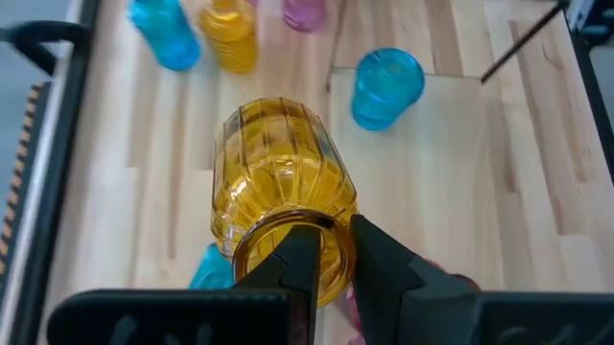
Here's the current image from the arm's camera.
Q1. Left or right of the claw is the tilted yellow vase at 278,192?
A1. left

